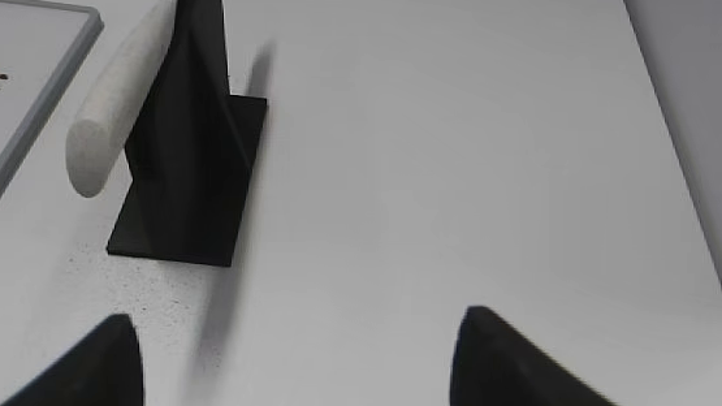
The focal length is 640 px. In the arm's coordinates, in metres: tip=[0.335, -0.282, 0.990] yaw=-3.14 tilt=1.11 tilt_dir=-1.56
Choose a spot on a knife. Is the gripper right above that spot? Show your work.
Knife: pixel (125, 82)
Spot straight below the gripper: below the image
Offset right in the image ~ -0.075 m
Offset up in the image ~ 0.169 m
Image right, in the arm's axes = (cos(yaw), sin(yaw)) = (cos(-3.14), sin(-3.14)) = (-1.000, -0.002)
Image up, in the arm's axes = (-sin(yaw), cos(yaw)) = (0.002, -1.000)
Move = offset right * image right + offset up * image up = -0.075 * (-1.000, -0.002) + 0.169 * (0.002, -1.000) = (0.075, -0.169) m
New position = tip + move = (0.335, -0.282) + (0.075, -0.169) = (0.410, -0.451) m
Distance to move = sqrt(0.075**2 + (-0.169)**2) = 0.185 m
Lined up (within 0.02 m)? 0.185 >= 0.02, so no
